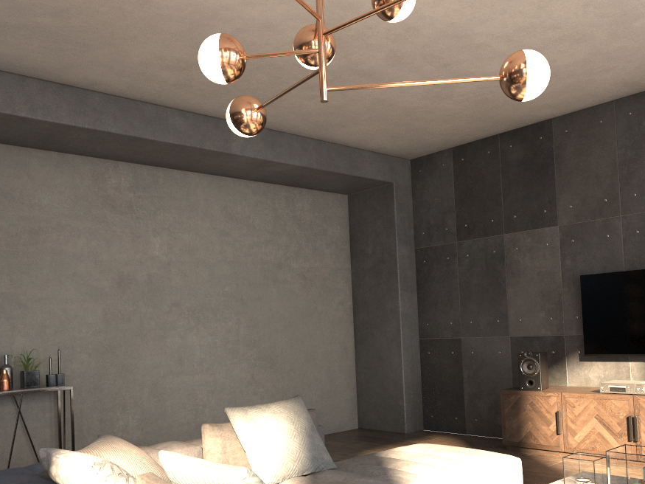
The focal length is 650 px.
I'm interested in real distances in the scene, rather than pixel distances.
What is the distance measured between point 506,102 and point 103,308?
3.91 metres

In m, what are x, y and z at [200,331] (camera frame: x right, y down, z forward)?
(-1.17, 0.86, 6.25)

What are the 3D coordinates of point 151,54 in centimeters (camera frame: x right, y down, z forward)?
(-114, -124, 451)

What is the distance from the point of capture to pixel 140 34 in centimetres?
423

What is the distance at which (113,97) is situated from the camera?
521 centimetres

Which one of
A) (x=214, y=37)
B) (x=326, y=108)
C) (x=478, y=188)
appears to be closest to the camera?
(x=214, y=37)

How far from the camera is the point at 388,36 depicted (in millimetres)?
4387

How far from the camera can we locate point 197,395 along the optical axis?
6.14 meters

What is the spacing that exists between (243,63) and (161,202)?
3.73m

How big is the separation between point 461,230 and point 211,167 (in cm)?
265

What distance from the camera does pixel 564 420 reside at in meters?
5.32

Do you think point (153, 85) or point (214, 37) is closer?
point (214, 37)

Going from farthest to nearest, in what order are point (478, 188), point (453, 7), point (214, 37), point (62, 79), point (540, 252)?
1. point (478, 188)
2. point (540, 252)
3. point (62, 79)
4. point (453, 7)
5. point (214, 37)

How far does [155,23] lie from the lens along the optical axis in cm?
410

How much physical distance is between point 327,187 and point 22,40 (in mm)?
3712

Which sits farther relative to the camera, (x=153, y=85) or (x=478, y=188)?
(x=478, y=188)

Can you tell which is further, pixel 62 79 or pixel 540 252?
pixel 540 252

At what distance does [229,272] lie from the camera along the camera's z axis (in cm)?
657

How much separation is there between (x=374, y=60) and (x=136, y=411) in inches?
141

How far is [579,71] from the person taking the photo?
5101 millimetres

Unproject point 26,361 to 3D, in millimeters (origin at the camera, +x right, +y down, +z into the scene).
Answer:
(-2285, 926, 5008)

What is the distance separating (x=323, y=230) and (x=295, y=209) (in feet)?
1.47

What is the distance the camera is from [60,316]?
5.41 meters
